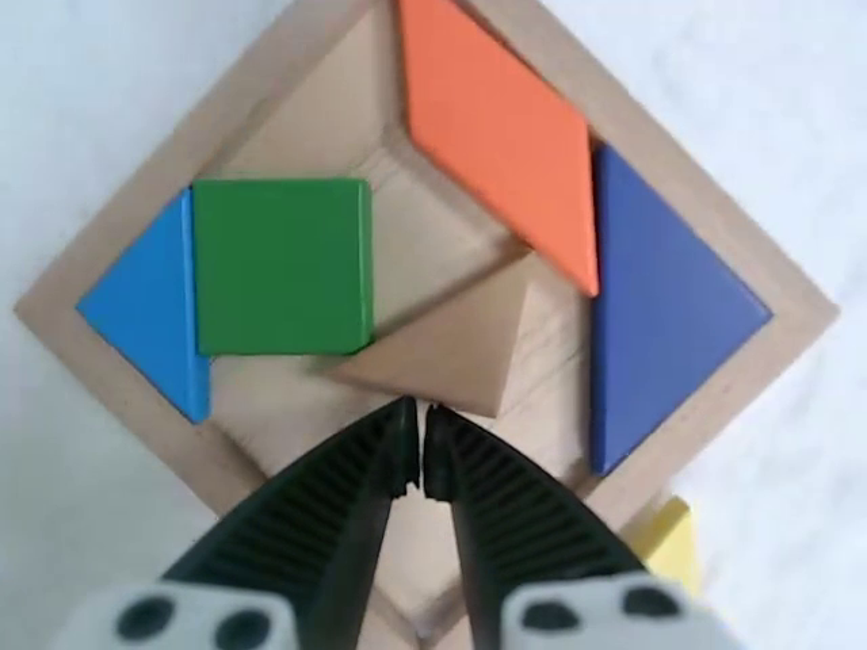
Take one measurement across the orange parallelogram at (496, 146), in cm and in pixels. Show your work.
Actual size ≈ 2.7 cm
Edges: (464, 184), (550, 87)
Apparent size = √((550 - 464)² + (184 - 87)²) = 130 px
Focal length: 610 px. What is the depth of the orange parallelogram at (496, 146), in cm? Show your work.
Depth = focal length · actual size / apparent size = 610 · 2.7 / 130 = 12.7 cm
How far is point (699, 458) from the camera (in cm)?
13.5
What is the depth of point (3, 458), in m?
0.139
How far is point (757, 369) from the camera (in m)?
0.133
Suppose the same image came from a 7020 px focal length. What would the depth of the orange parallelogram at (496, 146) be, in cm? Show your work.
Depth = focal length · actual size / apparent size = 7020 · 2.7 / 130 = 145.8 cm
